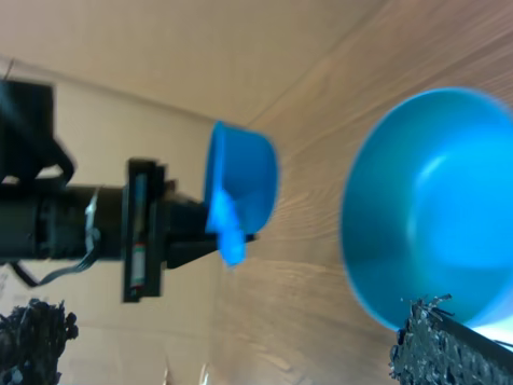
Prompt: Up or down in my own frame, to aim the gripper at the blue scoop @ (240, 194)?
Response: It's down in the gripper's frame.

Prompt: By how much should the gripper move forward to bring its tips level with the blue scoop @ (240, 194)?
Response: It's 141 millimeters.

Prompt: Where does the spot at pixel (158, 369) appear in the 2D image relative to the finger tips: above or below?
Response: The spot at pixel (158, 369) appears below the finger tips in the 2D image.

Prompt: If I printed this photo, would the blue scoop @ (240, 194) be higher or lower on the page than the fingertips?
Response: The blue scoop @ (240, 194) is higher in the photo.

